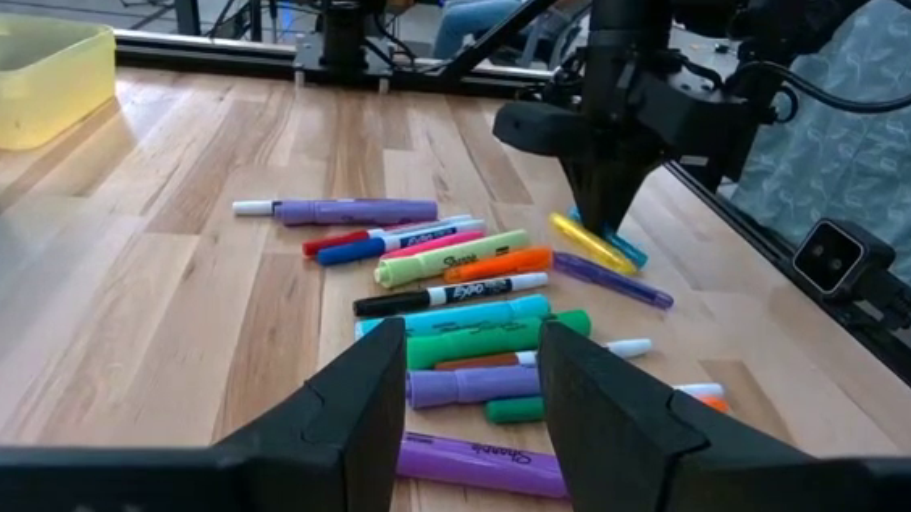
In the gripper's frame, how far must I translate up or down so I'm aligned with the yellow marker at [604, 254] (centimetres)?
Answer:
down: 8.0
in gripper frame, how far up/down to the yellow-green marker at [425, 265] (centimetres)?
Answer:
down: 7.1
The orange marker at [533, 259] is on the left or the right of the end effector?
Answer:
right
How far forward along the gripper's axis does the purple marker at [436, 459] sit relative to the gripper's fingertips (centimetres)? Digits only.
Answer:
8.8
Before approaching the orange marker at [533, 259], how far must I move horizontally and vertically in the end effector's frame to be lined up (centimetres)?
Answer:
right: 6.1, down: 7.6
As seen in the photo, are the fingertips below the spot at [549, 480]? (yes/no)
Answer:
no
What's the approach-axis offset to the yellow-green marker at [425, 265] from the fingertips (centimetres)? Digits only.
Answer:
23.6
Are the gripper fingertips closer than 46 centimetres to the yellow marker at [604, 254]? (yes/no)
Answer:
yes
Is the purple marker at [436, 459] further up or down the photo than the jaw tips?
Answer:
down
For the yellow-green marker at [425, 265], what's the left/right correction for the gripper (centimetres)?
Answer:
left: 1.7
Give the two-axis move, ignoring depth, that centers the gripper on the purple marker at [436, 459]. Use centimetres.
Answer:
left: 0.9, down: 10.6
